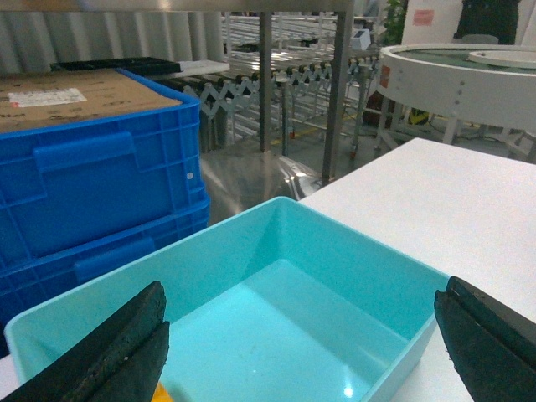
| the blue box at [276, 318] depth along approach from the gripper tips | 8 inches |
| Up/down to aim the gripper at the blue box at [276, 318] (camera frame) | down |
